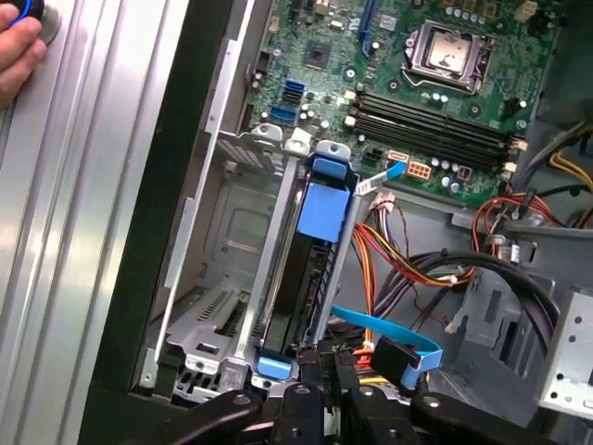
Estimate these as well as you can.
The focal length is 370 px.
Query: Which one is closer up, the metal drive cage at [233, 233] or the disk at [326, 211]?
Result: Looks like the disk.
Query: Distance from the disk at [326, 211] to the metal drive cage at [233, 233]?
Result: Somewhere around 17.4 centimetres.
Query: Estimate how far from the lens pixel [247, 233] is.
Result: Approximately 34.3 centimetres.
